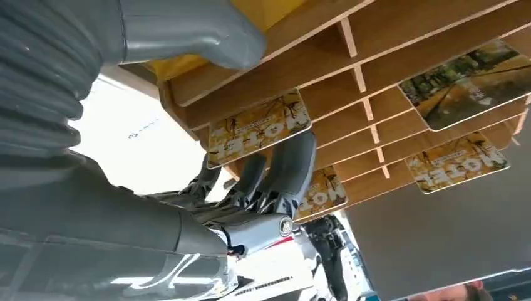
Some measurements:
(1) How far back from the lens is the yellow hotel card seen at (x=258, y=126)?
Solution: approximately 14.2 centimetres
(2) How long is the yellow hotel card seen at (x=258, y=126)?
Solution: approximately 5.7 centimetres
